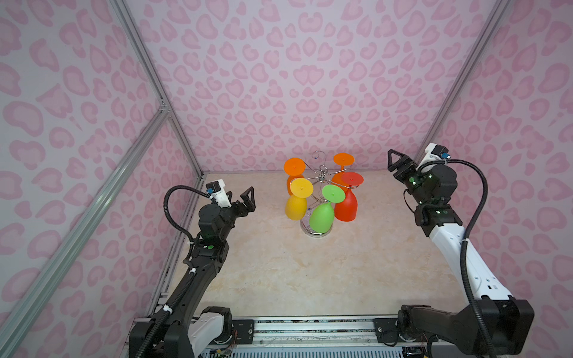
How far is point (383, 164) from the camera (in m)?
1.24
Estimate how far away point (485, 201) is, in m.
0.57
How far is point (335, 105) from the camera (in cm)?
98.1
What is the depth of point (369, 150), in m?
1.16
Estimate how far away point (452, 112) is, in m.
0.96
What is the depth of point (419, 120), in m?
1.03
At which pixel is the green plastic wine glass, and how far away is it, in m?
(333, 194), 0.701 m
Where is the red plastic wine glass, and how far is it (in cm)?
(348, 209), 81.5 cm
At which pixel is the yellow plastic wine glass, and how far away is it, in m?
(297, 202), 0.797 m
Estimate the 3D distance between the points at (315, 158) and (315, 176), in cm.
9.4
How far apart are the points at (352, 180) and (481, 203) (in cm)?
34.2
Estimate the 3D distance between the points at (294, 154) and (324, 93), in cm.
34.4
